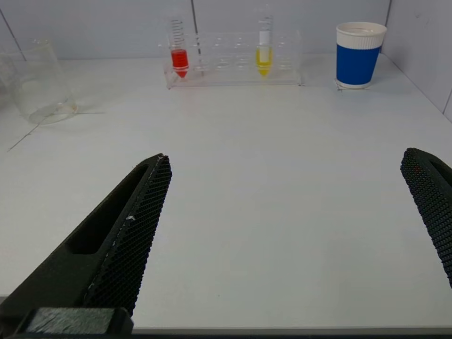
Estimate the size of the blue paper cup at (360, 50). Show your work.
Physical size ~ 10.8 cm
Endpoints: (360, 88), (361, 22)
Size in pixels = sqrt((361 - 360)**2 + (88 - 22)**2) = 66 px
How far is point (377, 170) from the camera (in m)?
0.344
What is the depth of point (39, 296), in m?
0.066
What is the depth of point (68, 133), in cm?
42.7
